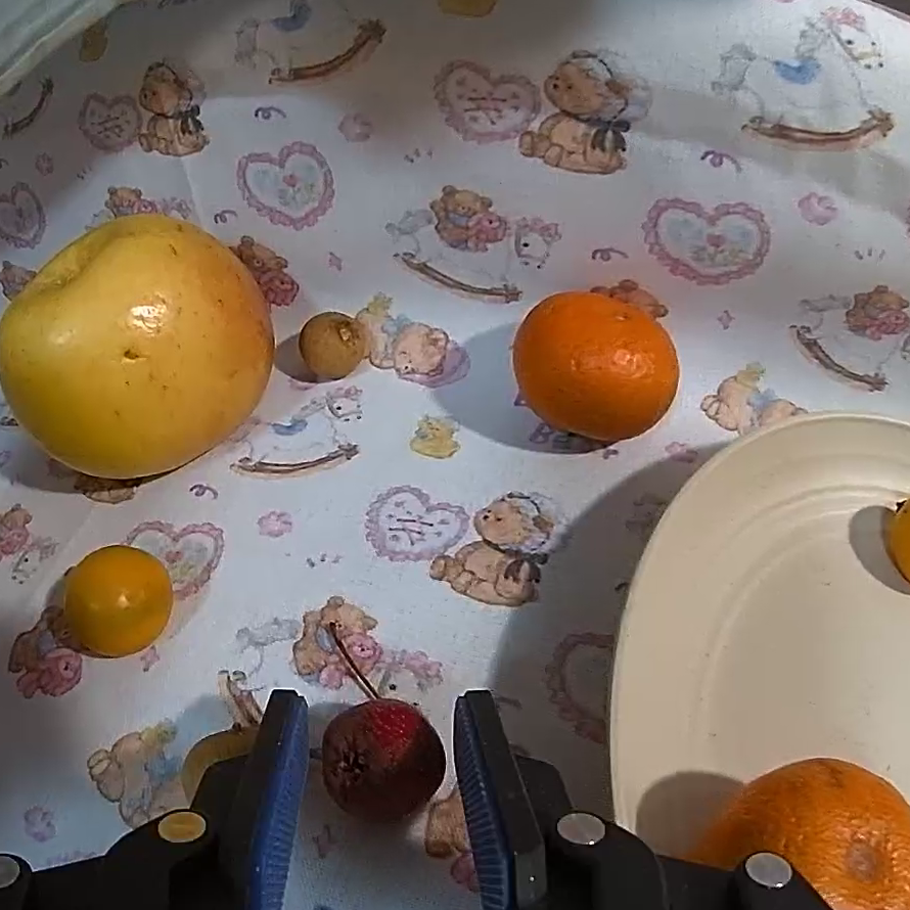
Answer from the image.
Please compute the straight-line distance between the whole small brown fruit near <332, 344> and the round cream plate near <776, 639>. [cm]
about 16.3 centimetres
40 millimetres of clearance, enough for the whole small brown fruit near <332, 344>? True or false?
true
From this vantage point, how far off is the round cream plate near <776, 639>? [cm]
about 13.5 centimetres
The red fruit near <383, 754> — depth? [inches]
about 4.6 inches
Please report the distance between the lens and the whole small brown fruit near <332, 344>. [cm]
about 20.4 centimetres
